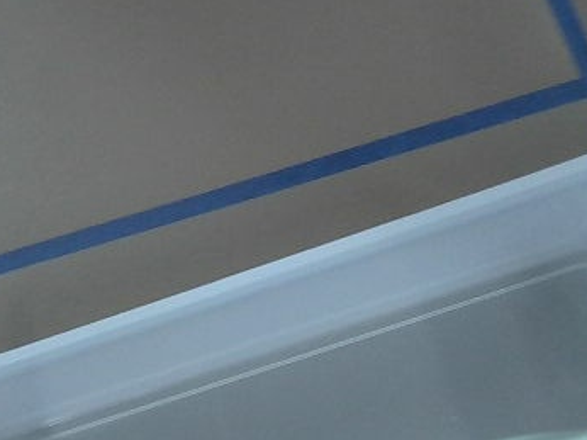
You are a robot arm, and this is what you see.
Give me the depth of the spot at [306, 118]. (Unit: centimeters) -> It's 37.1 centimeters away.
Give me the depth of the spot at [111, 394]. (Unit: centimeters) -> It's 34.1 centimeters away.
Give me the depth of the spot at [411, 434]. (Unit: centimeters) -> It's 32.4 centimeters away.
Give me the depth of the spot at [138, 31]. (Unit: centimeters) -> It's 39.4 centimeters away.
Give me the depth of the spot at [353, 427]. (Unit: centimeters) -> It's 32.7 centimeters away.
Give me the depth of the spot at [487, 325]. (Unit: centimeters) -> It's 33.3 centimeters away.
